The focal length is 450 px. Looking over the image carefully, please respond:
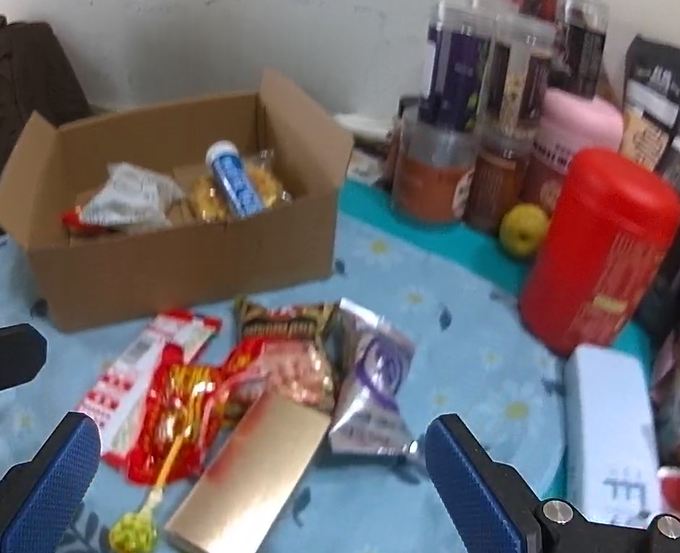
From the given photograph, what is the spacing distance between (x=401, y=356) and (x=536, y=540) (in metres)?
0.216

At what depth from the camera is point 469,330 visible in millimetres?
348

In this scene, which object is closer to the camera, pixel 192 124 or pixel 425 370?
pixel 425 370

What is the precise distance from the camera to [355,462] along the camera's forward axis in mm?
254

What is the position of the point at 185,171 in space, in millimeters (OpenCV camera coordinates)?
(-176, -123, 485)

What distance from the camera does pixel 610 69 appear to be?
1.303 ft

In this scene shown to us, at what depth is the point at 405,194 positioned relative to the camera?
0.442 metres

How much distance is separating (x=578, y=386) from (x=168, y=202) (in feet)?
1.304

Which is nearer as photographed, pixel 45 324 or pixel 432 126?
pixel 45 324

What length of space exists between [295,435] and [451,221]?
301 mm

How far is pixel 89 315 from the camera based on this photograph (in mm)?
298

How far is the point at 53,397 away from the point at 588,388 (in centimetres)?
37.9

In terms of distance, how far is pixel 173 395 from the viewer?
0.794ft

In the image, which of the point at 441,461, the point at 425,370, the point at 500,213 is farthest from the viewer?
the point at 500,213

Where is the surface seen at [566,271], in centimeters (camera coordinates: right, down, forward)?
(17.3, -0.5, 30.8)

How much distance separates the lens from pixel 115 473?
224 millimetres

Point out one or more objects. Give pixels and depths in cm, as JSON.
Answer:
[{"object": "yellow fruit", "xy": [525, 227], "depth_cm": 41.0}, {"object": "open cardboard box", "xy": [193, 260], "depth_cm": 30.2}, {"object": "gold flat box", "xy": [249, 484], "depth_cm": 19.9}, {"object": "pink bottle", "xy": [576, 136], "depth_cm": 37.6}, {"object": "red canister", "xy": [598, 252], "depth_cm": 27.9}, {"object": "red foil packet", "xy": [186, 404], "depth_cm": 23.5}]

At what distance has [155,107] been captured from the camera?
43.5cm
